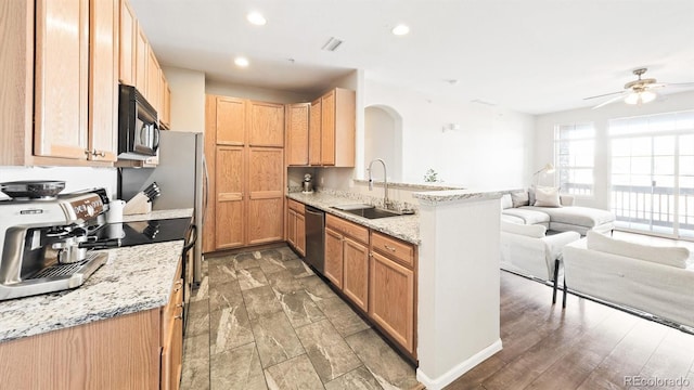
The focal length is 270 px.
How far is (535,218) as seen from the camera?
16.3 ft

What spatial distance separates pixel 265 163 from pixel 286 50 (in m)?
1.72

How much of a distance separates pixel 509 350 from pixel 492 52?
129 inches

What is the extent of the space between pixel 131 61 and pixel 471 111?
599 centimetres

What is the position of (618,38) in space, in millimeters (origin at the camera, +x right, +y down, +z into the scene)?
(3013, -1738, 3016)

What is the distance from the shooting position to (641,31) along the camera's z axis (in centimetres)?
287

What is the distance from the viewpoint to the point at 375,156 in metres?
5.73

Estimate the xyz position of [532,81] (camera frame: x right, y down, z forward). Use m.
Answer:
(3.12, -1.90, 4.56)

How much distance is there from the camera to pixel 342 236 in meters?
2.66

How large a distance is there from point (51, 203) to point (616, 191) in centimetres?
891

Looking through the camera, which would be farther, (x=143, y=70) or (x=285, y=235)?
(x=285, y=235)

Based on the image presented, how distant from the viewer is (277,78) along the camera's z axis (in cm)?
418

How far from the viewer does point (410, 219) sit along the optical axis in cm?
236

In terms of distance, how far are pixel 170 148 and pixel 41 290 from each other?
221 centimetres

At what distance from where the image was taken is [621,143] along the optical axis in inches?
240

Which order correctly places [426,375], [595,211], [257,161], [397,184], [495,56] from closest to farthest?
[426,375] < [397,184] < [495,56] < [257,161] < [595,211]

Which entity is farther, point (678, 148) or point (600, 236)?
point (678, 148)

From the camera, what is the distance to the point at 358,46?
3121 millimetres

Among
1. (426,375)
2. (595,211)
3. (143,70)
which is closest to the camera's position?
(426,375)

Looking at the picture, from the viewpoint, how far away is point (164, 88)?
318cm

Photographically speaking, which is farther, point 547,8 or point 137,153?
point 547,8

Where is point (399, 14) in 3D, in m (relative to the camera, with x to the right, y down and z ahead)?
(0.48, -1.66, 2.49)

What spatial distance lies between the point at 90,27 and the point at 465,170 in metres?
6.10
